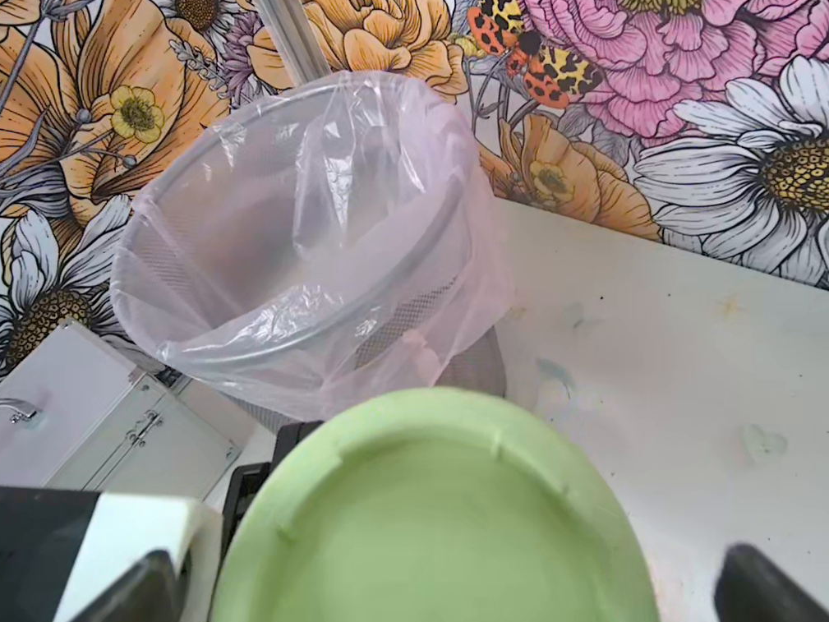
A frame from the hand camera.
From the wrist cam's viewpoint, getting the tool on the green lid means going down.
